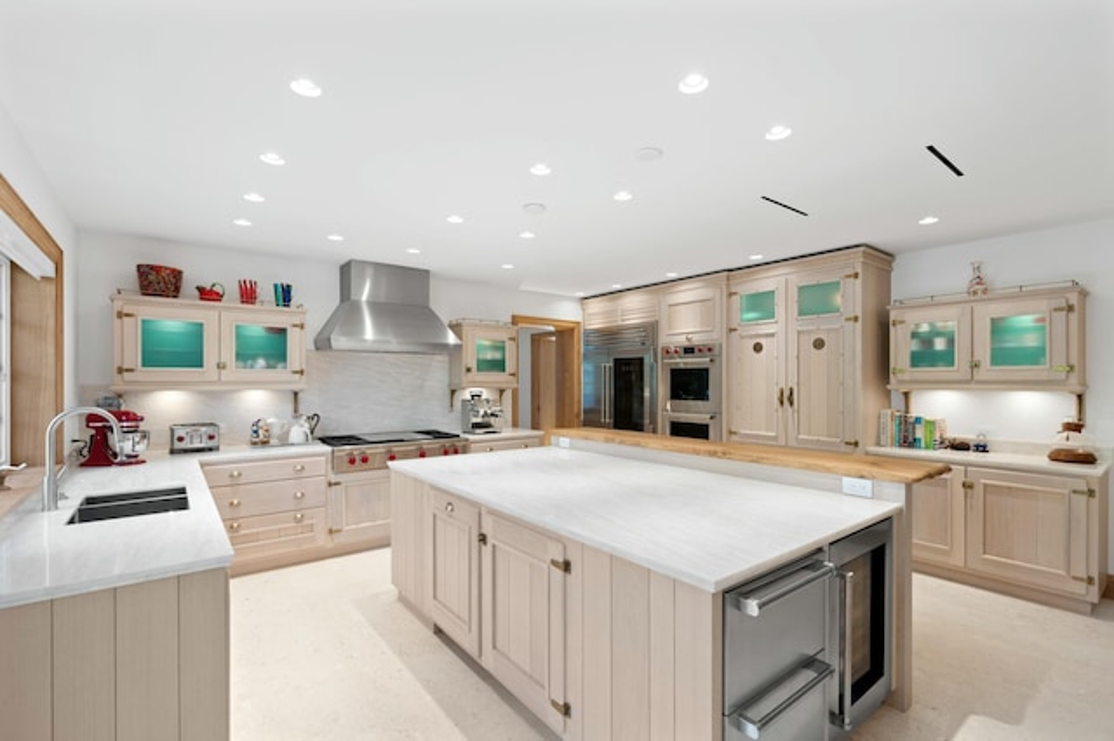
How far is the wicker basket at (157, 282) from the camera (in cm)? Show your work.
Opposite edges: (137, 280), (182, 280)
True span ≈ 32.8 cm
Span in pixels = 182 - 137 = 45 px
Focal length ≈ 520 px
Depth = focal length · true span / span in pixels = 520 · 32.8 / 45 = 379.0 cm
